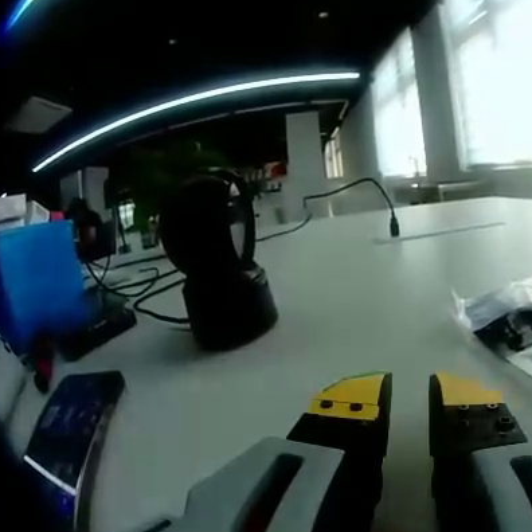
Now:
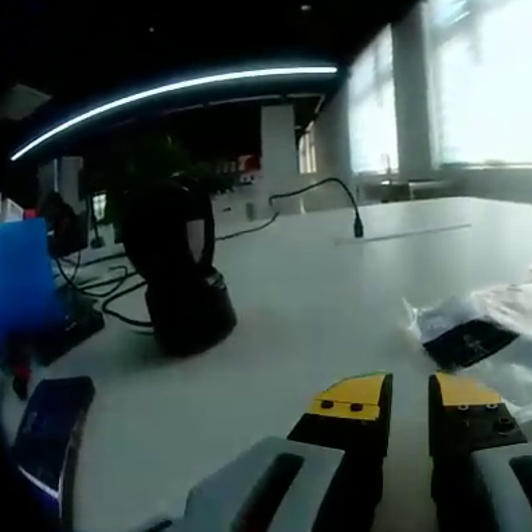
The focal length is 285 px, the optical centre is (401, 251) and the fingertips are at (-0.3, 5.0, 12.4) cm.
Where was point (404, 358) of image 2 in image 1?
[456, 347]
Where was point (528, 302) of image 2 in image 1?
out of view
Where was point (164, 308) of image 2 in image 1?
[201, 304]
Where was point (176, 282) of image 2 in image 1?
[215, 277]
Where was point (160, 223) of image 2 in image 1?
[201, 216]
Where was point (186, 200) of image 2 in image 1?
[226, 194]
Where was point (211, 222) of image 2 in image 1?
[251, 218]
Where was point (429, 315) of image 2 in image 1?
[474, 305]
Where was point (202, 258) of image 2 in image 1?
[243, 252]
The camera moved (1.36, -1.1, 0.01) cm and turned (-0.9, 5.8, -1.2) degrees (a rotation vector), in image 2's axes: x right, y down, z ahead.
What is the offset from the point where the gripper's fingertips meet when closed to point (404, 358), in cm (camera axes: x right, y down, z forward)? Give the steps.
Same point in image 1: (456, 347)
Lens distortion: too large to triangulate
Depth ≈ 18.2 cm
Right of the camera ≈ 0.2 cm
Down from the camera ≈ 7.2 cm
From the fingertips = (right, down, depth) − fingertips = (0.2, 7.2, 18.2) − (-0.3, 5.0, 12.4) = (0.5, 2.2, 5.8) cm
Would the fingertips close on that exact spot? no
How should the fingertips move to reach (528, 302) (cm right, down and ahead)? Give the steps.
Same point in image 1: out of view, so can't triangulate
Depth ≈ 23.7 cm
Right of the camera ≈ 11.5 cm
Down from the camera ≈ 4.6 cm
From the fingertips = (right, down, depth) − fingertips = (11.5, 4.6, 23.7) − (-0.3, 5.0, 12.4) = (11.8, -0.4, 11.3) cm
Would the fingertips close on that exact spot? no
